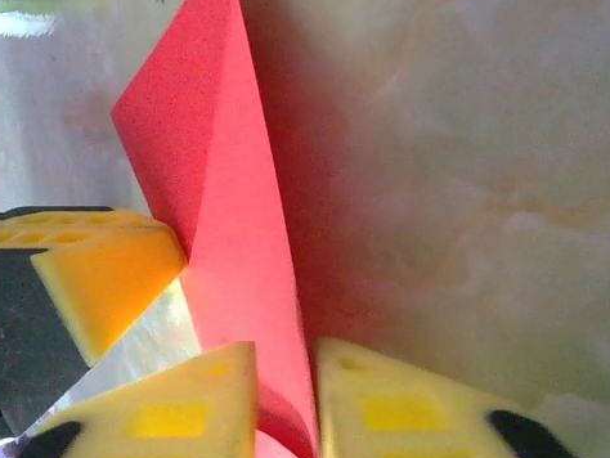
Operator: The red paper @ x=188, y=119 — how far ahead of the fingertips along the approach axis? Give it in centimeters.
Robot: 5.3 cm
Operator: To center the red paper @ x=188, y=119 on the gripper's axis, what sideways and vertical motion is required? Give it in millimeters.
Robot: 24 mm left, then 29 mm up
